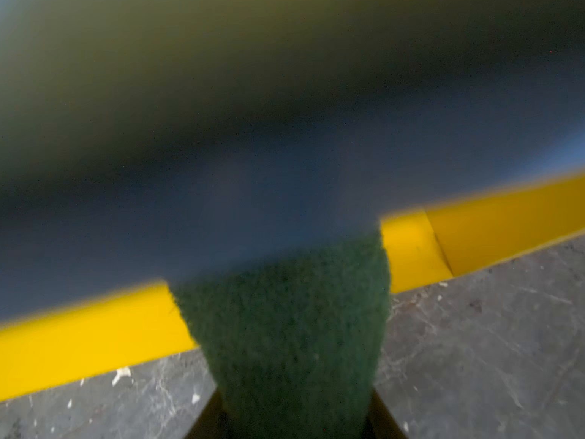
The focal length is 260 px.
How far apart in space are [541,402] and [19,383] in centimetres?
26.3

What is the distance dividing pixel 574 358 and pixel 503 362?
3.2cm

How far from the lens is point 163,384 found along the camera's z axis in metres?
0.141

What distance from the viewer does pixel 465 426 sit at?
4.64 inches

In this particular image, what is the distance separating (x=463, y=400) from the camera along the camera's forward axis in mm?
121

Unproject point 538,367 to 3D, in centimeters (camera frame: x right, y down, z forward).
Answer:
(11.8, 6.6, 12.1)

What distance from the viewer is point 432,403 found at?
12.2 centimetres

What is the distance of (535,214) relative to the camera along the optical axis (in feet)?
0.246

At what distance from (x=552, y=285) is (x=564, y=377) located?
4.0cm

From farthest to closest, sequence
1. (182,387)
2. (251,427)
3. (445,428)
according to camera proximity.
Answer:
1. (182,387)
2. (445,428)
3. (251,427)

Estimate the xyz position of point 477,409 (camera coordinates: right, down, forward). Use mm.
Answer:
(87, 83, 119)

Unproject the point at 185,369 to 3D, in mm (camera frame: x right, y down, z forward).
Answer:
(-59, 77, 142)

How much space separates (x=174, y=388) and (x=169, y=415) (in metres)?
0.012

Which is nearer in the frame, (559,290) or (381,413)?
(381,413)

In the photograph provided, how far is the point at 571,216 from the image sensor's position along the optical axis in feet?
0.214

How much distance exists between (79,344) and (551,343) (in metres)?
0.245

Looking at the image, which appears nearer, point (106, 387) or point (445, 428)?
point (445, 428)

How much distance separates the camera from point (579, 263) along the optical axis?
5.22 inches

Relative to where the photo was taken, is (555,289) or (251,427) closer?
(251,427)

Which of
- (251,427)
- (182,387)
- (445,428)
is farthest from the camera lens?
(182,387)

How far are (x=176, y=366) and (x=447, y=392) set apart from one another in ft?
0.459

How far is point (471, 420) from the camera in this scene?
11.8 cm

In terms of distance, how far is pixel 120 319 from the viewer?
14.5 centimetres
